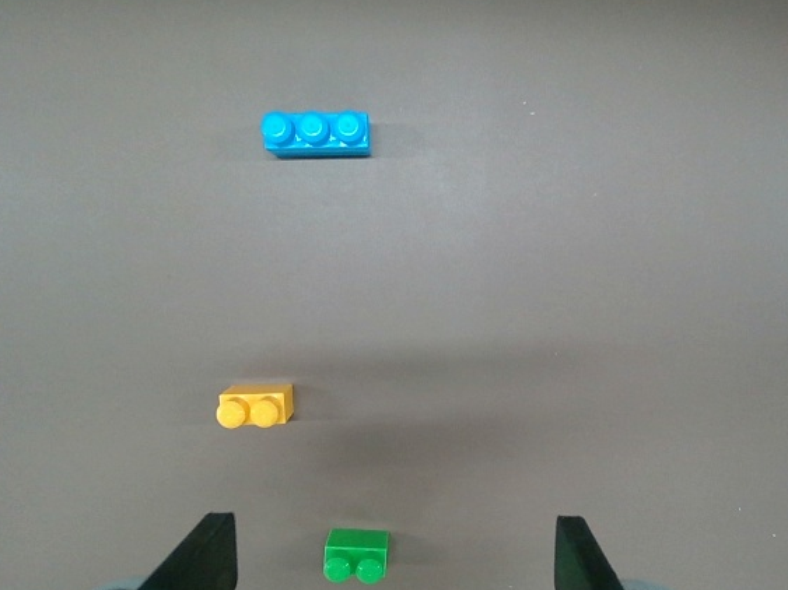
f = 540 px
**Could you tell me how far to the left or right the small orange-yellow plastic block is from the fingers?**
left: 15.0cm

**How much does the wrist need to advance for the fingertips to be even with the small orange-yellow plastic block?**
34.2cm

